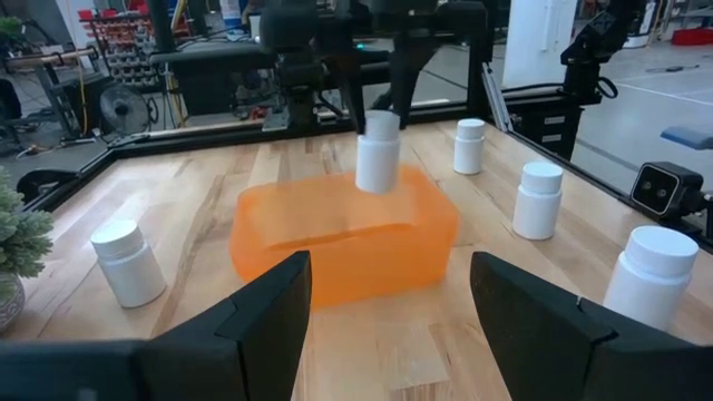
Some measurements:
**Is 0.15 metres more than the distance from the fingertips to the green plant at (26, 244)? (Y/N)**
N

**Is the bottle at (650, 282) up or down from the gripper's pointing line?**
Down

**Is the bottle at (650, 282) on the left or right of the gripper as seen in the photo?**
Right

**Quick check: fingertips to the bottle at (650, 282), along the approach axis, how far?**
Approximately 120 millimetres

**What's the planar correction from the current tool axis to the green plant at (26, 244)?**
Left by 298 millimetres; down by 82 millimetres

